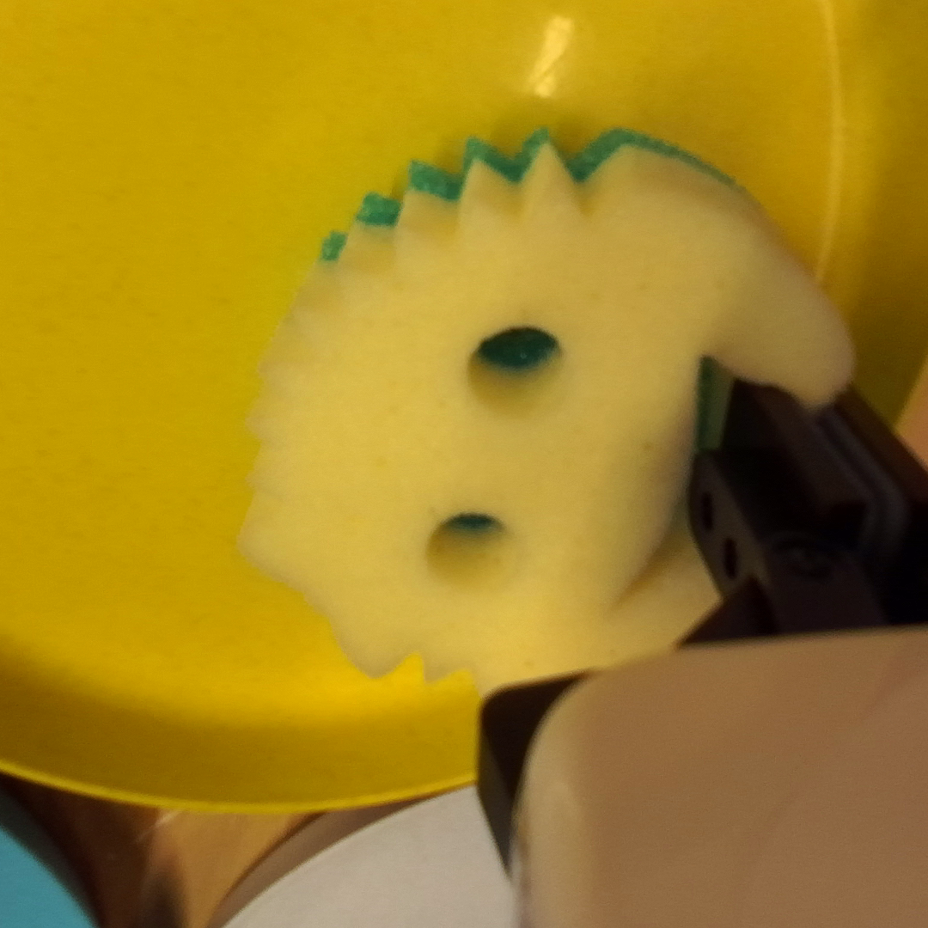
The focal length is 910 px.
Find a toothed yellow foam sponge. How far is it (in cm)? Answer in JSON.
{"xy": [515, 308], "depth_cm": 13.7}
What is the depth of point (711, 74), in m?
0.172
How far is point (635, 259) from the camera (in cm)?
13.4
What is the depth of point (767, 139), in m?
0.179
